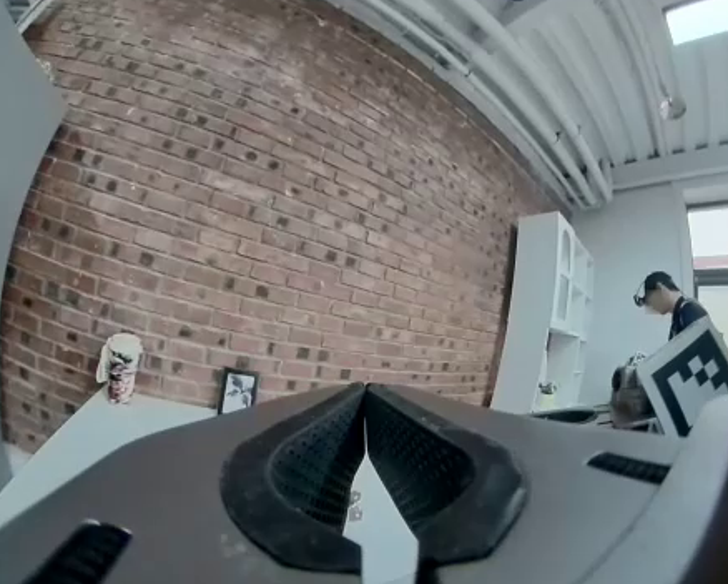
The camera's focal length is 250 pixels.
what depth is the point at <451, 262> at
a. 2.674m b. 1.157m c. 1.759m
b.
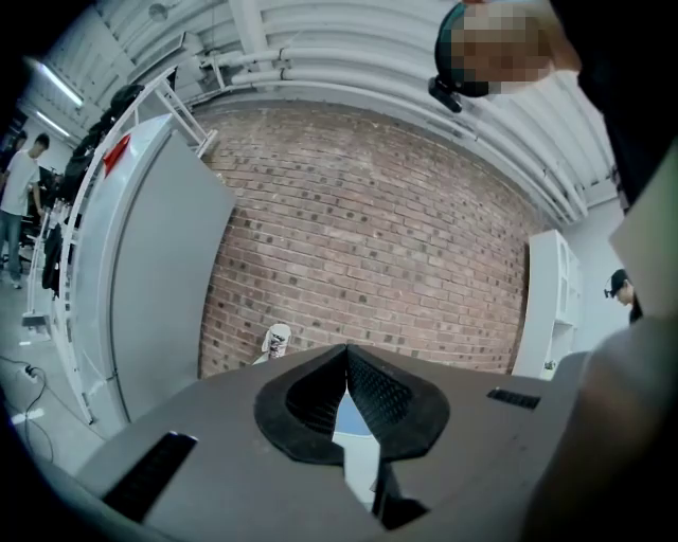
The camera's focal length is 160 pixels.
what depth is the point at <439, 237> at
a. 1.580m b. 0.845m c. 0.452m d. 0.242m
b.
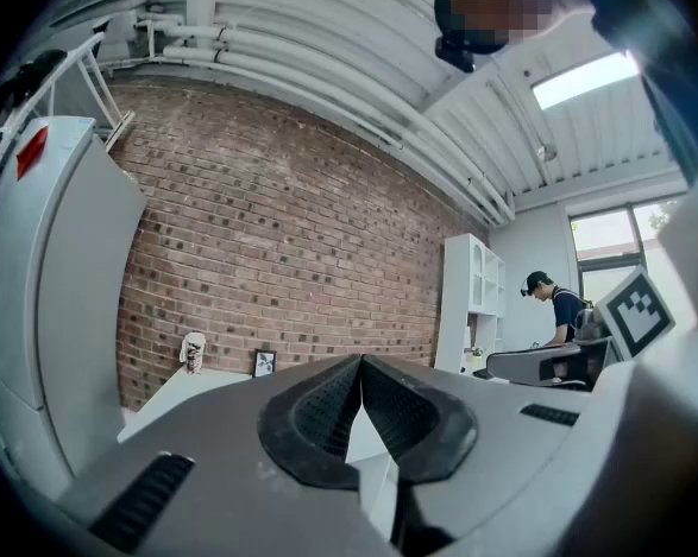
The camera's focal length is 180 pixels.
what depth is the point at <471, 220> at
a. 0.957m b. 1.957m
b.
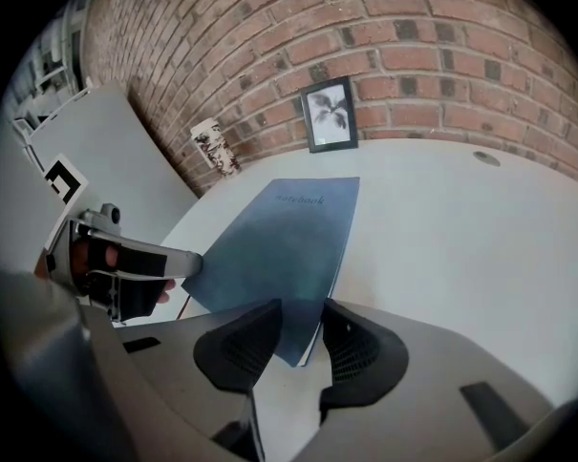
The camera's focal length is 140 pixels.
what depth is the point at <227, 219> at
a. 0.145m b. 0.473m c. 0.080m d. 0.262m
d.
